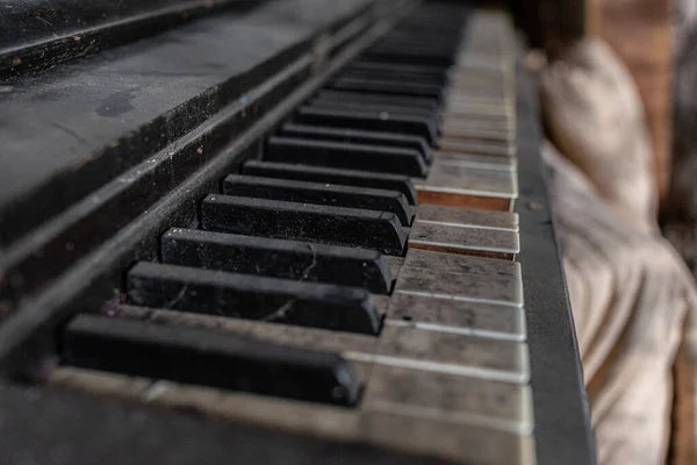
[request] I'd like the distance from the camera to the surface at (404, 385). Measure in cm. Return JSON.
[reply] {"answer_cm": 33.8}
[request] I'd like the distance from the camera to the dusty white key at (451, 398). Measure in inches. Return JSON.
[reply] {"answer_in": 13.1}
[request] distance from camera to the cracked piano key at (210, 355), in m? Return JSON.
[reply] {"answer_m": 0.334}
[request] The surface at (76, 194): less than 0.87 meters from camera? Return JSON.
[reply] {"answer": true}
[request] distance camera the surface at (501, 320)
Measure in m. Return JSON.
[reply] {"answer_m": 0.379}
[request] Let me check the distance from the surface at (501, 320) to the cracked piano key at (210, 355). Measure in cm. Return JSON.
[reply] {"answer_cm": 10.2}
